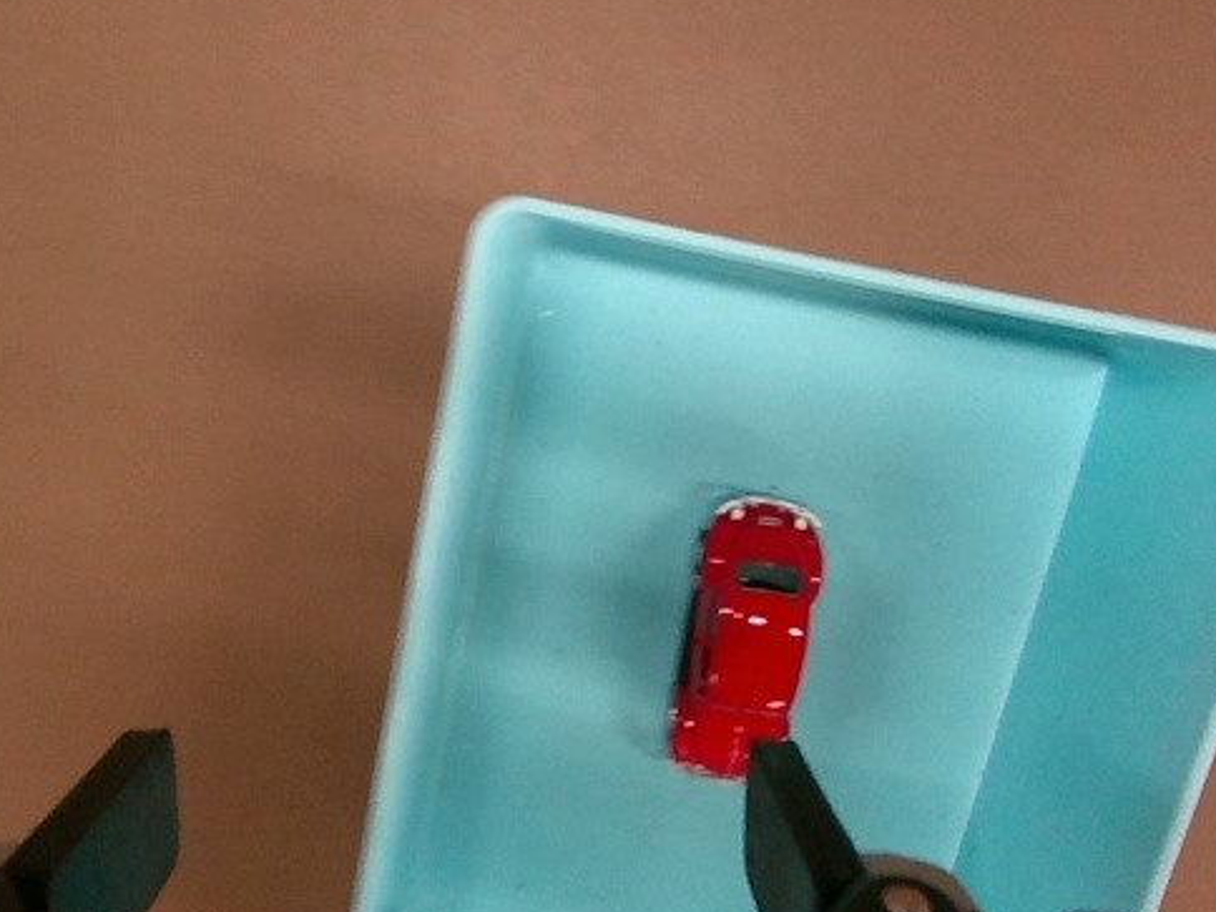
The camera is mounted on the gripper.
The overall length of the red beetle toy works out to 11 centimeters.
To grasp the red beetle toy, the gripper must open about 4 centimeters.
